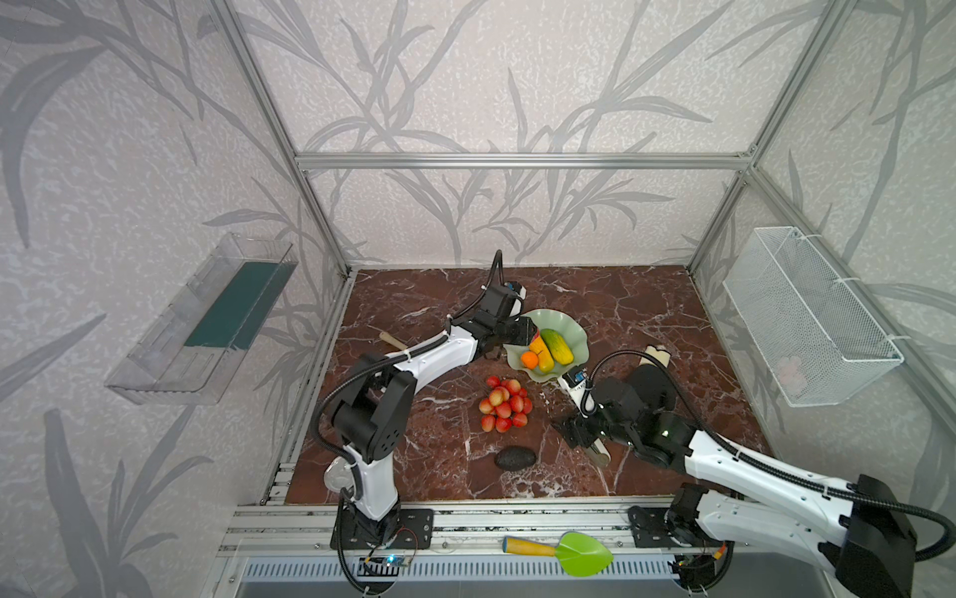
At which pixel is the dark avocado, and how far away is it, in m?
(511, 458), 0.801 m
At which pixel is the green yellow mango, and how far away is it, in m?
(561, 352), 0.978 m
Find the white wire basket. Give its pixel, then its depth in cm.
(805, 354), 79.3 cm
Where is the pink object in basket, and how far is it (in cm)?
(791, 374), 74.8 cm
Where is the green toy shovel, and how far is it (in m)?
(579, 554), 0.725 m
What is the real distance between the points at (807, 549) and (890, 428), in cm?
34.5
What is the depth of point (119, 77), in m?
0.543
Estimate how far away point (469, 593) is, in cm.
69.2
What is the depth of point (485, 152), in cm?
96.6
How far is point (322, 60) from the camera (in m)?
0.797
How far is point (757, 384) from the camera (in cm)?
98.7
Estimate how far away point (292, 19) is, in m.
0.741
